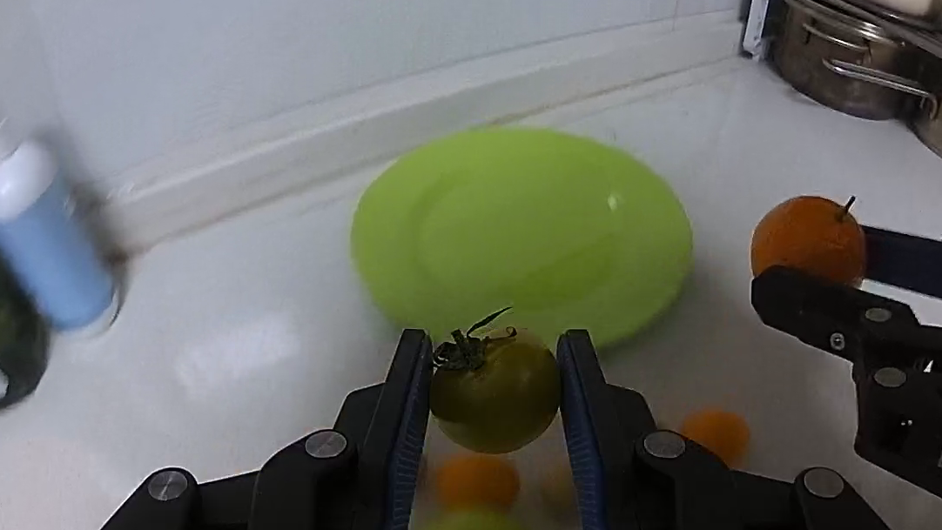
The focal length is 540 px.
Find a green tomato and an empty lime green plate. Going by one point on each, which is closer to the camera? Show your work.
Green tomato: at (496, 393), depth: about 10.3 cm
Empty lime green plate: at (522, 232), depth: about 36.4 cm
Depths: 10.3 < 36.4
Closer to the camera: green tomato
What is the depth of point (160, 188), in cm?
34.2
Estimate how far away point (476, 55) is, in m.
0.452
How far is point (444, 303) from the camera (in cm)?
30.5
